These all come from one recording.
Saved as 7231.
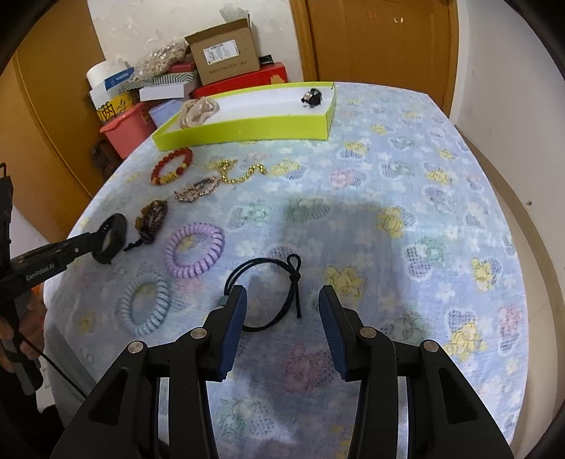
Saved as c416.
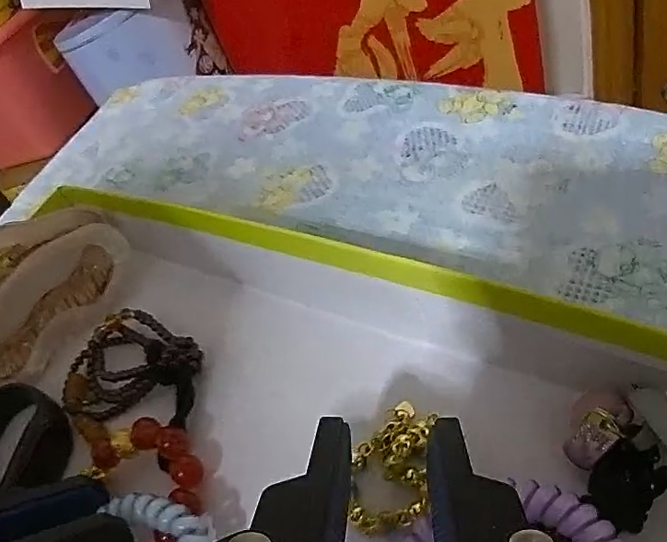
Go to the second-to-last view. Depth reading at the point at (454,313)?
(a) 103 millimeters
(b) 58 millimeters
a

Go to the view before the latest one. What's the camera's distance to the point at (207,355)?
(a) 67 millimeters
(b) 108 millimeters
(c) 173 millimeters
a

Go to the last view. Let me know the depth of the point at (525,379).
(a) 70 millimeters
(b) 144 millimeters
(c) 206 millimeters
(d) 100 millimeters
b

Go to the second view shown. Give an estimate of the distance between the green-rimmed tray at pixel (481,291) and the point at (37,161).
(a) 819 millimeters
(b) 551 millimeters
a

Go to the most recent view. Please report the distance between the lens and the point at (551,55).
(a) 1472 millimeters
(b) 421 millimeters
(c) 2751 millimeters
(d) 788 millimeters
d

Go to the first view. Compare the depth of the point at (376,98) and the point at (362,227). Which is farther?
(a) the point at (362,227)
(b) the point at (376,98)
b

